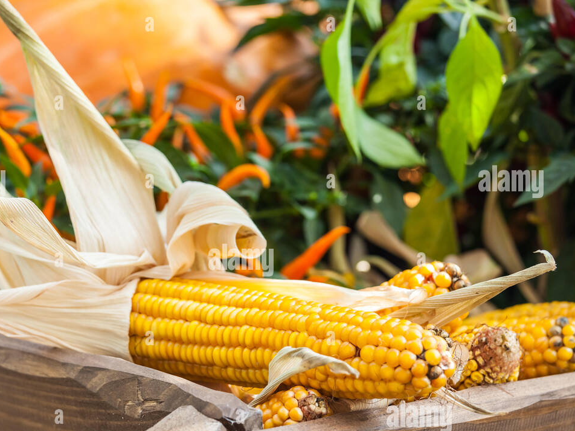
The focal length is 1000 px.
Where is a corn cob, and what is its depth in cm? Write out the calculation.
Location: (271, 326)
Endpoints: (131, 317), (455, 367)
Apparent size = √((455 - 131)² + (367 - 317)²) = 328 px
True size ≈ 16.3 cm
Depth = focal length · true size / apparent size = 1000 · 16.3 / 328 = 49.7 cm
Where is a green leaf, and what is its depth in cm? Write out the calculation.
Location: (473, 81)
Endpoints: (473, 146), (475, 18)
Apparent size = √((475 - 473)² + (146 - 18)²) = 128 px
True size ≈ 8.2 cm
Depth = focal length · true size / apparent size = 1000 · 8.2 / 128 = 64.1 cm
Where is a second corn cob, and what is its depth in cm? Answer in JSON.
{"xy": [539, 342], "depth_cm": 53.8}
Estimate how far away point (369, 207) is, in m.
0.778
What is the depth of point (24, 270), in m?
0.577
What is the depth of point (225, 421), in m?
0.464
